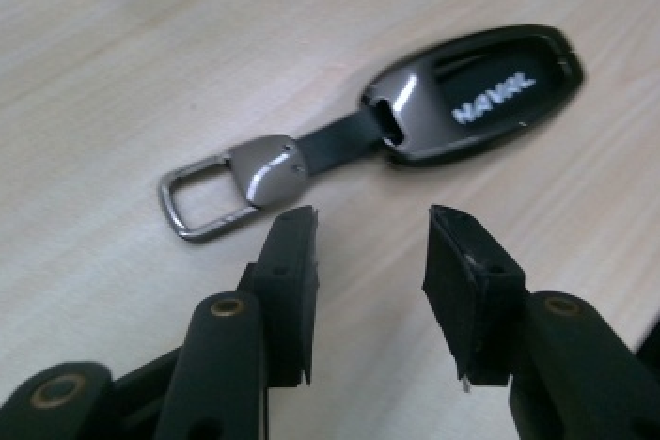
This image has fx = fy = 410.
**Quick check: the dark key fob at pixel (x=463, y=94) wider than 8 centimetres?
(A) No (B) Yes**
A

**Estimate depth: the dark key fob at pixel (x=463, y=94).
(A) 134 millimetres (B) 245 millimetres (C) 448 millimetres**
A

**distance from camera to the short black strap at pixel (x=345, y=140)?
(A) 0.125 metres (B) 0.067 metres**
A

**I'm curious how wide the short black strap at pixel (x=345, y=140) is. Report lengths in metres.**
0.013 metres.

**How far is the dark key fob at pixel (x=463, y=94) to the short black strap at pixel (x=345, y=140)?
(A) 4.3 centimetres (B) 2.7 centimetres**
A

